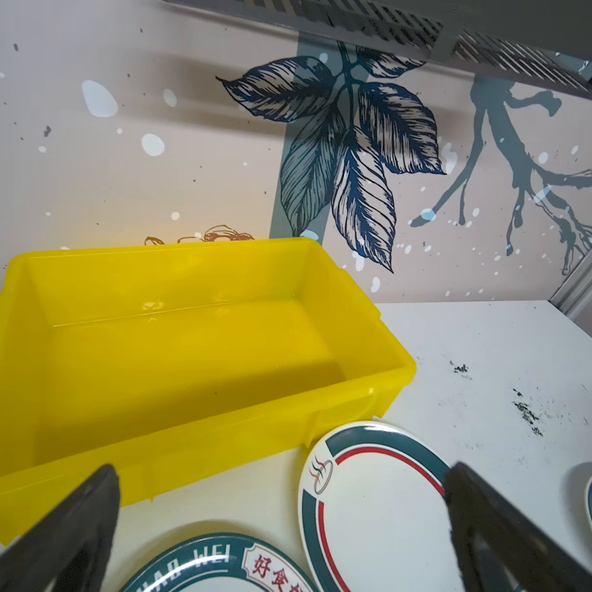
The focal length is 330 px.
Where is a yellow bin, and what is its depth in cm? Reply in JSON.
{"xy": [171, 360], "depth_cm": 39.5}
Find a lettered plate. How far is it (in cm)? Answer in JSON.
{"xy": [221, 562], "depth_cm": 25.7}
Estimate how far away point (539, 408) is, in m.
0.457
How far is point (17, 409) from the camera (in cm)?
27.6
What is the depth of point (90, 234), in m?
0.410
